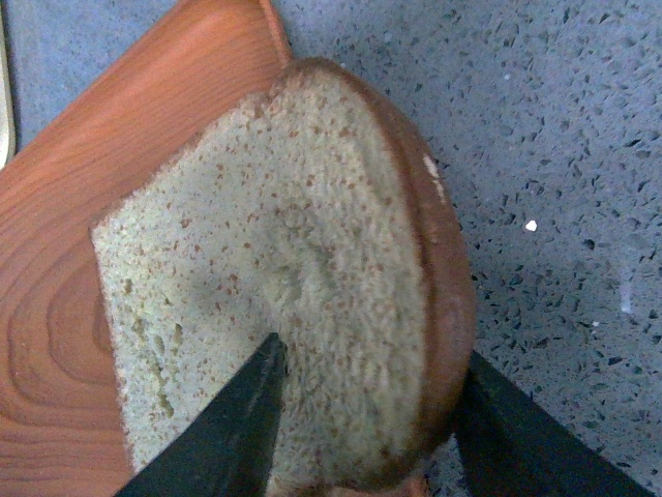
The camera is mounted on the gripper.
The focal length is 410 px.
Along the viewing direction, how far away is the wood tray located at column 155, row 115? 181 mm
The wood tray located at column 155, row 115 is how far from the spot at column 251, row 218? 108 mm
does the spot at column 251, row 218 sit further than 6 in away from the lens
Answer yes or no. no
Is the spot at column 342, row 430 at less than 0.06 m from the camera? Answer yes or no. no
